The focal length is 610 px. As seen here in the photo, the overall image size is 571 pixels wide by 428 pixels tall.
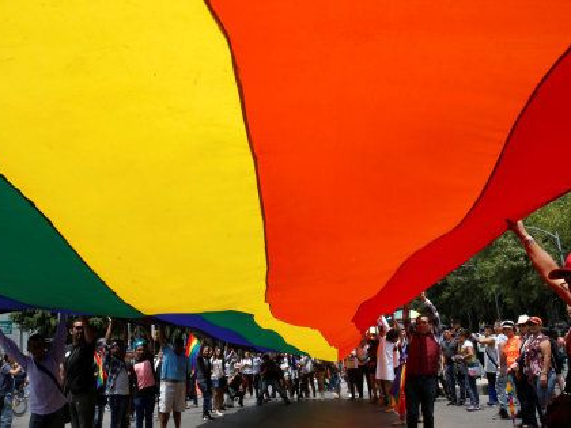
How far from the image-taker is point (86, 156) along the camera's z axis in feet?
8.12

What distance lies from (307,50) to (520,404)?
9.75m

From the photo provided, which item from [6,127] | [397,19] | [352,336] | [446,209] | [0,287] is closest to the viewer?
[397,19]

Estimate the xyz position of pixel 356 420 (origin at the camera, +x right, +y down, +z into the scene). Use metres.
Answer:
(1.39, 4.05, 12.15)

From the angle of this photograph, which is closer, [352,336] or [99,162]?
[99,162]

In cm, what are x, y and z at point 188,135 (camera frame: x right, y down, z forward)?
(-38, -31, 239)

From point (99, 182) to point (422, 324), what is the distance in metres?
5.44

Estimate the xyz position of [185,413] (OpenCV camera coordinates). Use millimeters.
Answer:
(-2707, 5412, 16420)

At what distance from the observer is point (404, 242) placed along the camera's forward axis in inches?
152

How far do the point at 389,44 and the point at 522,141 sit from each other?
1035 mm

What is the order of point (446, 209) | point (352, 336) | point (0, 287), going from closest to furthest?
point (446, 209)
point (0, 287)
point (352, 336)

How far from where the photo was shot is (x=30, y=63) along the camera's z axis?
196 centimetres

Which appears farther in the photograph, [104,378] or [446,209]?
[104,378]

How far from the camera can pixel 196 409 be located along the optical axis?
17.9 metres

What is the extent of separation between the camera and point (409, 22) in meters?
1.90

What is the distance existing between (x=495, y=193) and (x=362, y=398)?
16.1 metres

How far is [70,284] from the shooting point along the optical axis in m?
4.05

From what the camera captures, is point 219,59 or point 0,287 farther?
point 0,287

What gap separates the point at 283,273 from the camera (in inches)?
164

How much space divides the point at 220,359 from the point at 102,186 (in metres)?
15.6

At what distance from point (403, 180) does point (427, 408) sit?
4743 mm

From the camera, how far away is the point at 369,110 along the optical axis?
2298 mm

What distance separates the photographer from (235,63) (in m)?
2.06
